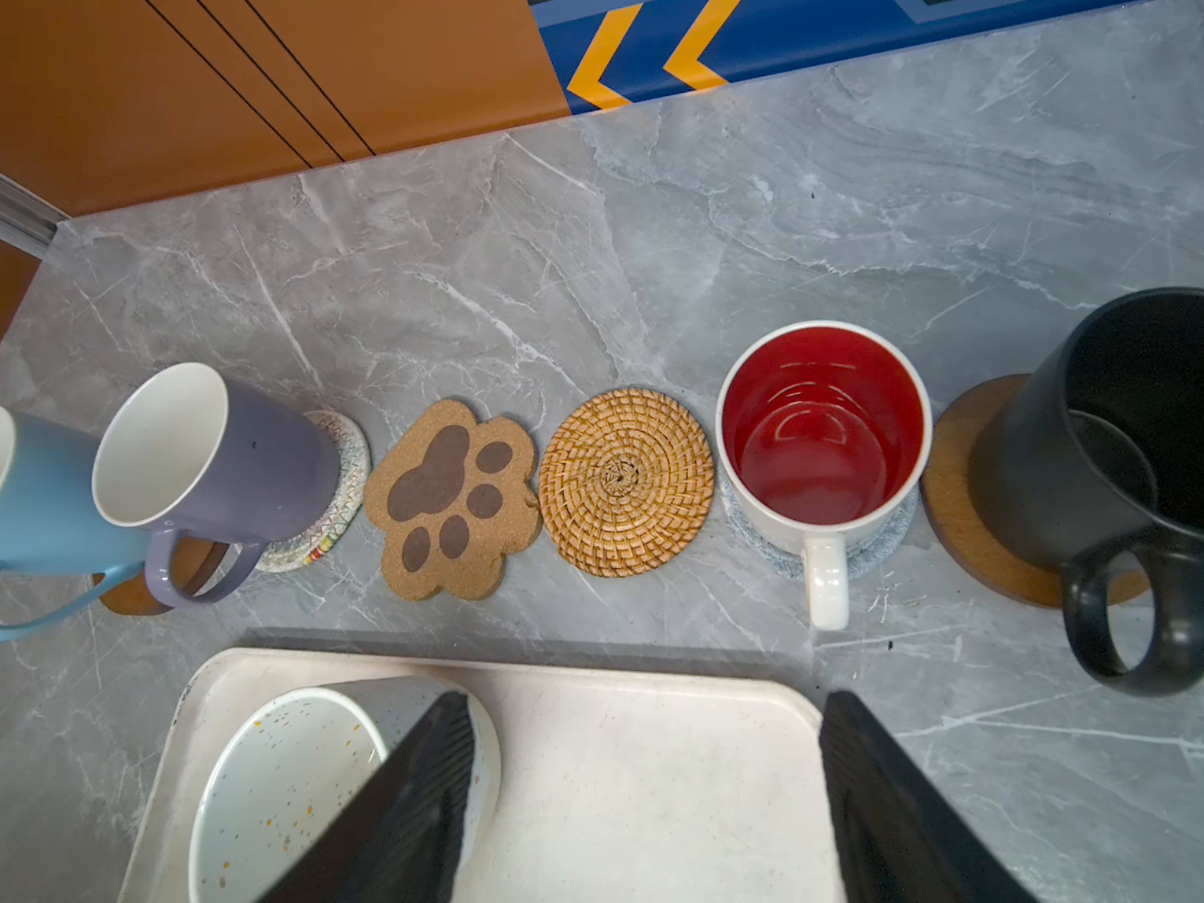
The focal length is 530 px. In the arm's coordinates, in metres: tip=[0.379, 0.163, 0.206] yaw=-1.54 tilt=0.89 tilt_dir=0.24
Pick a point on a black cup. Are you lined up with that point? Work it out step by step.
Black cup: pixel (1183, 439)
Spot straight below the gripper: (740, 676)
Offset right in the image ≈ 0.193 m
Offset up in the image ≈ 0.086 m
Image right, in the arm's axes = (cos(yaw), sin(yaw)) = (cos(-1.54), sin(-1.54)) = (0.031, -1.000)
Image up, in the arm's axes = (-sin(yaw), cos(yaw)) = (1.000, 0.031)
Move = offset right · image right + offset up · image up = 0.193 · (0.031, -1.000) + 0.086 · (1.000, 0.031) = (0.092, -0.190) m
New position = tip + move = (0.379, 0.163) + (0.092, -0.190) = (0.471, -0.027) m
Distance to move = √(0.092² + (-0.190)²) = 0.211 m
Lined up (within 0.02 m)? 0.211 ≥ 0.02, so no
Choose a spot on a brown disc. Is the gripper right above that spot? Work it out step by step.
Brown disc: pixel (627, 465)
Spot straight below the gripper: (740, 676)
Offset right in the image ≈ -0.060 m
Offset up in the image ≈ 0.107 m
Image right, in the arm's axes = (cos(yaw), sin(yaw)) = (cos(-1.54), sin(-1.54)) = (0.031, -1.000)
Image up, in the arm's axes = (-sin(yaw), cos(yaw)) = (1.000, 0.031)
Move = offset right · image right + offset up · image up = -0.060 · (0.031, -1.000) + 0.107 · (1.000, 0.031) = (0.105, 0.063) m
New position = tip + move = (0.379, 0.163) + (0.105, 0.063) = (0.484, 0.226) m
Distance to move = √(0.105² + 0.063²) = 0.122 m
Lined up (within 0.02 m)? 0.122 ≥ 0.02, so no
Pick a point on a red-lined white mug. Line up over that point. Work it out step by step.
Red-lined white mug: pixel (822, 416)
Spot straight below the gripper: (740, 676)
Offset right in the image ≈ 0.052 m
Offset up in the image ≈ 0.118 m
Image right, in the arm's axes = (cos(yaw), sin(yaw)) = (cos(-1.54), sin(-1.54)) = (0.031, -1.000)
Image up, in the arm's axes = (-sin(yaw), cos(yaw)) = (1.000, 0.031)
Move = offset right · image right + offset up · image up = 0.052 · (0.031, -1.000) + 0.118 · (1.000, 0.031) = (0.120, -0.048) m
New position = tip + move = (0.379, 0.163) + (0.120, -0.048) = (0.499, 0.115) m
Distance to move = √(0.120² + (-0.048)²) = 0.129 m
Lined up to begin with (within 0.02 m)? 0.129 ≥ 0.02, so no
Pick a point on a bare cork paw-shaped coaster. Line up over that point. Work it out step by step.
Bare cork paw-shaped coaster: pixel (449, 501)
Spot straight below the gripper: (740, 676)
Offset right in the image ≈ -0.175 m
Offset up in the image ≈ 0.093 m
Image right, in the arm's axes = (cos(yaw), sin(yaw)) = (cos(-1.54), sin(-1.54)) = (0.031, -1.000)
Image up, in the arm's axes = (-sin(yaw), cos(yaw)) = (1.000, 0.031)
Move = offset right · image right + offset up · image up = -0.175 · (0.031, -1.000) + 0.093 · (1.000, 0.031) = (0.088, 0.178) m
New position = tip + move = (0.379, 0.163) + (0.088, 0.178) = (0.467, 0.341) m
Distance to move = √(0.088² + 0.178²) = 0.199 m
Lined up to begin with (within 0.02 m)? 0.199 ≥ 0.02, so no
